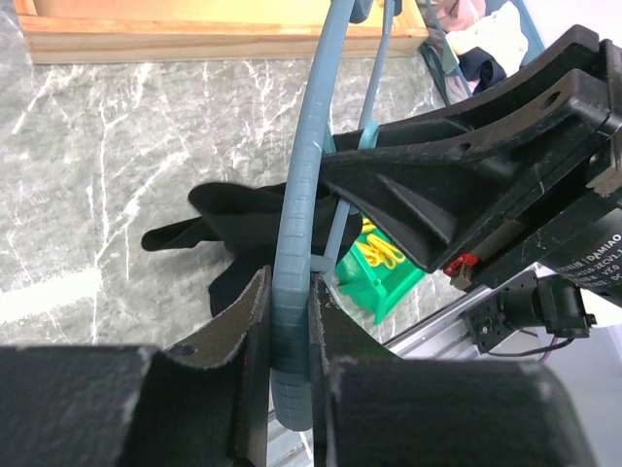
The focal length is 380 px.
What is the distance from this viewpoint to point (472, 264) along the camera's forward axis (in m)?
0.175

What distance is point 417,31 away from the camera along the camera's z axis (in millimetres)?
626

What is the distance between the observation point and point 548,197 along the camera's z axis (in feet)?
0.470

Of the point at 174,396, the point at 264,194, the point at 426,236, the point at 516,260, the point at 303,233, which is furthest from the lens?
the point at 264,194

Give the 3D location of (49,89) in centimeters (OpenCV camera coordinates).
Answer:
(-27.8, -15.6, 40.2)

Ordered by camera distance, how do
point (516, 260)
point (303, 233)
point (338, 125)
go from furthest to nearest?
point (338, 125) > point (516, 260) > point (303, 233)

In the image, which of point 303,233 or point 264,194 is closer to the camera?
point 303,233

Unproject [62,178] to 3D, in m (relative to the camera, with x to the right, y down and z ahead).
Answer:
(-0.254, -0.059, 0.387)

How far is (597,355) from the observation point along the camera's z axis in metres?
0.712

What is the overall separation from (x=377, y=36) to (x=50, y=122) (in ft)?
1.514

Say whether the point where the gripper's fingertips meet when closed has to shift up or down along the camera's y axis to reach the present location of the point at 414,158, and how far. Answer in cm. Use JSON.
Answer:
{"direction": "up", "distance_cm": 5.0}

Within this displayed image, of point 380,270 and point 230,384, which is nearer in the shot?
point 230,384

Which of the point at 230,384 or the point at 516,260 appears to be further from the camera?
the point at 516,260

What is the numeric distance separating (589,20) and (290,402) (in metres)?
0.851

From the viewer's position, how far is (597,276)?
0.151 metres

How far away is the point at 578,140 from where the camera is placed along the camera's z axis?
0.117 metres

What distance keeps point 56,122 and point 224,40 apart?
0.704 feet

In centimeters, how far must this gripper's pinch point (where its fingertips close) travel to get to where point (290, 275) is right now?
2.7

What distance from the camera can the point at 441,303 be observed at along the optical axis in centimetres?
57.2

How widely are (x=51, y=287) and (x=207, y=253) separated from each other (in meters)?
0.153

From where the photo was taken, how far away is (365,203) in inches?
7.68

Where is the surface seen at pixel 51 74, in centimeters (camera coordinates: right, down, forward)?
(-27.9, -17.4, 40.6)

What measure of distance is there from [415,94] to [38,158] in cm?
56.6

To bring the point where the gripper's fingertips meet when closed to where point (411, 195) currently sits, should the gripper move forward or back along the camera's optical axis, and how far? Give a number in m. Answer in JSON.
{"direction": "forward", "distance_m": 0.027}

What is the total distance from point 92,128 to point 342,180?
1.135 ft

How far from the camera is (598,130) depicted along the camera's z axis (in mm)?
113

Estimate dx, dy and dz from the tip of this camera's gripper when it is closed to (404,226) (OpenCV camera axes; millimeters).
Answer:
(53, -23, 41)
